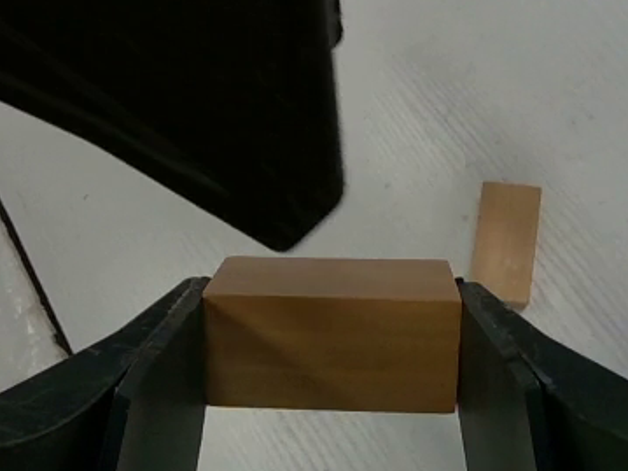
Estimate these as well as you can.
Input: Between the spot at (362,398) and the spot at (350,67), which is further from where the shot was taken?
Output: spot at (350,67)
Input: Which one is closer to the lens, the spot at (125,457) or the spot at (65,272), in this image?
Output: spot at (125,457)
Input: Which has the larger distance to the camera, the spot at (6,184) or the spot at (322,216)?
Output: spot at (6,184)
